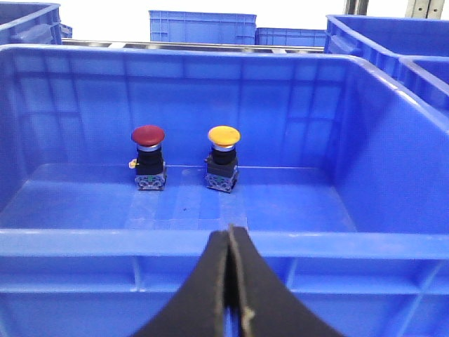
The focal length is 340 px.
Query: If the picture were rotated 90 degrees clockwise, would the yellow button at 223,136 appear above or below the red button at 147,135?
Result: Below
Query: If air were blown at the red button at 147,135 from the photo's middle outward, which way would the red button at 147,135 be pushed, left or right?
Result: Left
